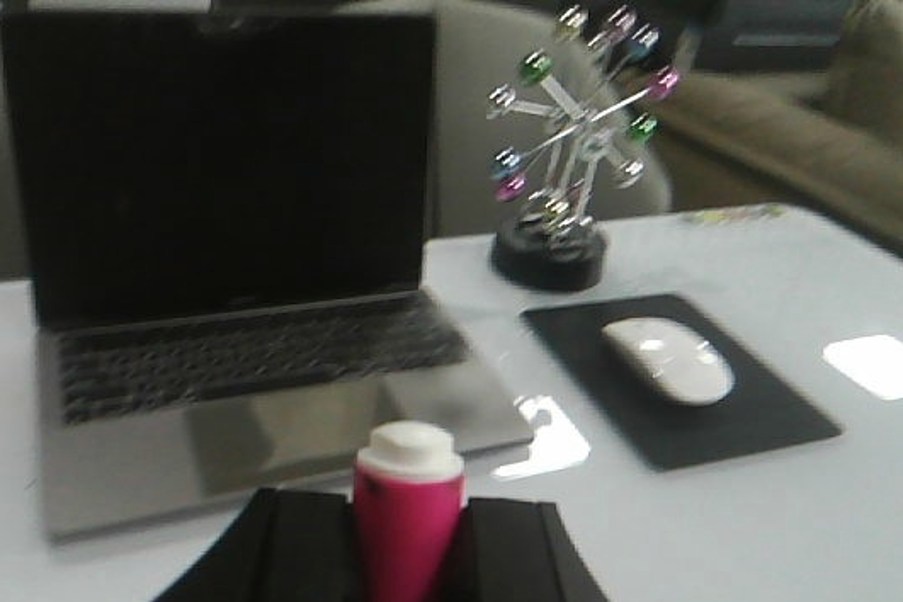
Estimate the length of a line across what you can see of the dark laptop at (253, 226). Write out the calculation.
Actual size ≈ 29.9 cm
Edge pixels: (31, 272), (424, 192)
Apparent size = √((424 - 31)² + (272 - 192)²) = 401 px
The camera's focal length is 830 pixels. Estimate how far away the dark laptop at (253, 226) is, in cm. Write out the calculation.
Depth = focal length × actual size / apparent size = 830 × 29.9 / 401 = 61.9 cm
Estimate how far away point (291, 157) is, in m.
0.62
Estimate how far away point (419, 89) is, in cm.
63.5
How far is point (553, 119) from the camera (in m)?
0.72
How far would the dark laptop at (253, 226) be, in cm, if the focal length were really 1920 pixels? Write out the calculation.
Depth = focal length × actual size / apparent size = 1920 × 29.9 / 401 = 143.2 cm
